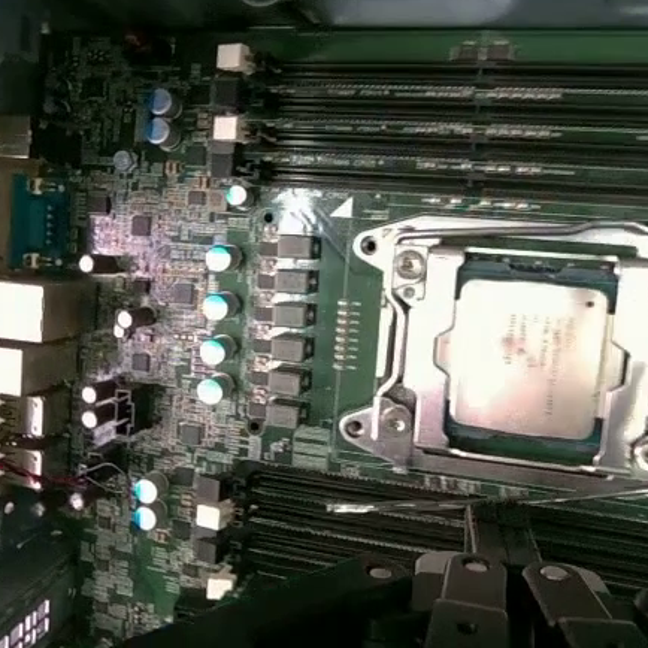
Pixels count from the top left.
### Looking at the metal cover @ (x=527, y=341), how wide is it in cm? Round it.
It measures about 4 cm.

